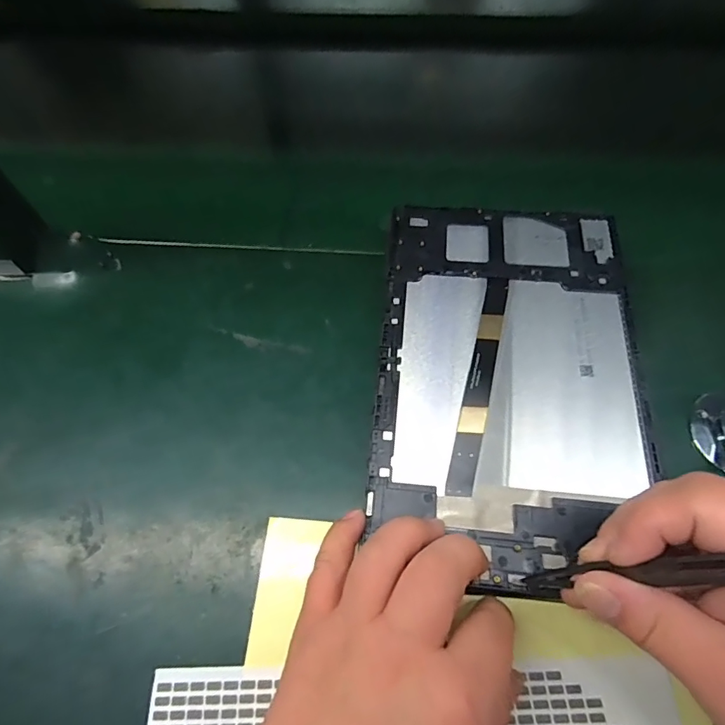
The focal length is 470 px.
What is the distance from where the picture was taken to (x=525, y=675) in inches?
8.94

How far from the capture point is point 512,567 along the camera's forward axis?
226mm

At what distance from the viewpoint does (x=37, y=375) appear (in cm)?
30.7

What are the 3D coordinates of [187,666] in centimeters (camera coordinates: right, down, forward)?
(-8.6, 15.0, 23.2)

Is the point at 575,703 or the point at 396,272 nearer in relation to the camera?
the point at 575,703

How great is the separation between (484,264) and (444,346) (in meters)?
0.068

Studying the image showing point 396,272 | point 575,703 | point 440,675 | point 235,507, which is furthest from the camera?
point 396,272

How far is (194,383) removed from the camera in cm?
30.5

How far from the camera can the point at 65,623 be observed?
0.239 meters

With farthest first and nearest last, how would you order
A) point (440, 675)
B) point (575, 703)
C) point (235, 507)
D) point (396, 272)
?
point (396, 272)
point (235, 507)
point (575, 703)
point (440, 675)

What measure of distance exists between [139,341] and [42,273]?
102mm

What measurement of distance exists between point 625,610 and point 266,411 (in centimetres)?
20.5

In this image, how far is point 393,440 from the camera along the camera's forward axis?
26.0 cm

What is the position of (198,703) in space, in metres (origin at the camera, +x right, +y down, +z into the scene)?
(-0.079, 0.163, 0.226)

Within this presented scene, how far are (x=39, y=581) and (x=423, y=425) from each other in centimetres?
22.3

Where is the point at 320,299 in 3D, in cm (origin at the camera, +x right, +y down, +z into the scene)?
(-3.0, -4.4, 33.1)

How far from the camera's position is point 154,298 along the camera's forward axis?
13.47 inches

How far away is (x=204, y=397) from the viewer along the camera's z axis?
29.9 cm

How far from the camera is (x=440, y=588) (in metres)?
0.185

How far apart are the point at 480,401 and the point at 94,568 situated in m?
0.229

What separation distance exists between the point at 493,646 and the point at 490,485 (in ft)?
0.262

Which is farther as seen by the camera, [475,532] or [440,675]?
[475,532]

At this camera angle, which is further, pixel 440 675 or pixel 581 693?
pixel 581 693
